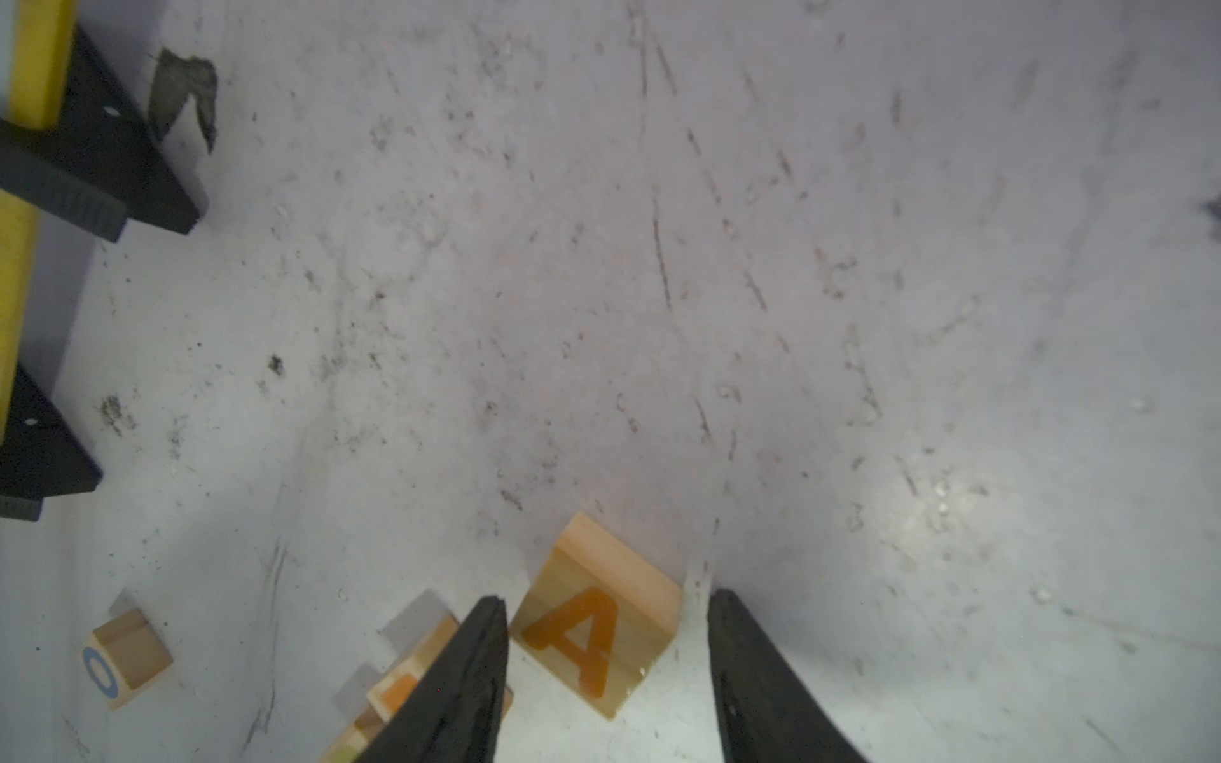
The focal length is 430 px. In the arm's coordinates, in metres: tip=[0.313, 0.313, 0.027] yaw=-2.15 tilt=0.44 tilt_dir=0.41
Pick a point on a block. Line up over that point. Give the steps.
Block: pixel (595, 621)
Going straight down, the gripper lands at: (605, 616)
Offset right in the image: about -0.001 m
Offset up in the image: about 0.001 m
Image right, in the arm's axes = (cos(yaw), sin(yaw)) = (cos(-2.15), sin(-2.15)) = (-0.547, -0.837)
Image up, in the arm's axes = (-sin(yaw), cos(yaw)) = (0.837, -0.547)
Move = offset right * image right + offset up * image up = -0.001 * (-0.547, -0.837) + 0.001 * (0.837, -0.547) = (0.001, 0.000) m
Target = tip + move = (0.313, 0.313) + (0.001, 0.000) = (0.314, 0.313) m
Distance to move = sqrt(0.001^2 + 0.000^2) = 0.001 m
Lined up before the move (within 0.02 m)? 0.001 < 0.02, so yes
